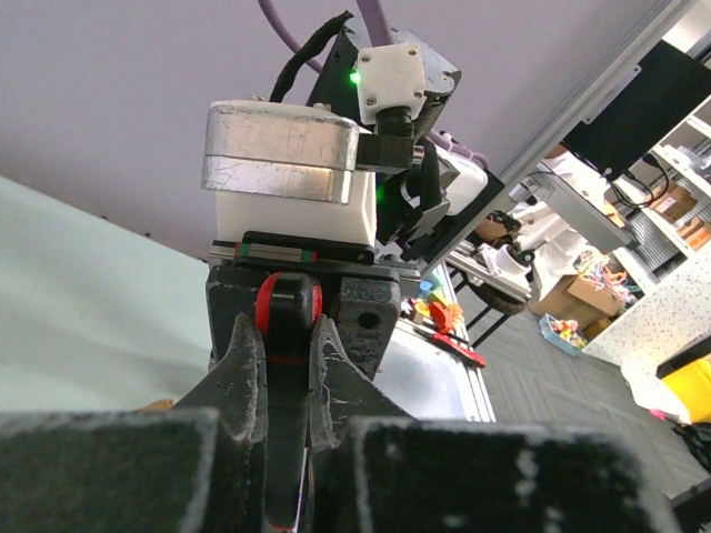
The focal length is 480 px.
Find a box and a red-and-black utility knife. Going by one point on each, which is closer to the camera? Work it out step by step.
Box: at (578, 302), depth ≈ 341.2 cm
Red-and-black utility knife: at (470, 358), depth ≈ 107.9 cm
Comparison: 107.9 < 341.2
Answer: red-and-black utility knife
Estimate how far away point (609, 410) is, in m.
3.003
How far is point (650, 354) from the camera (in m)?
3.528
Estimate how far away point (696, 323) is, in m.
3.355
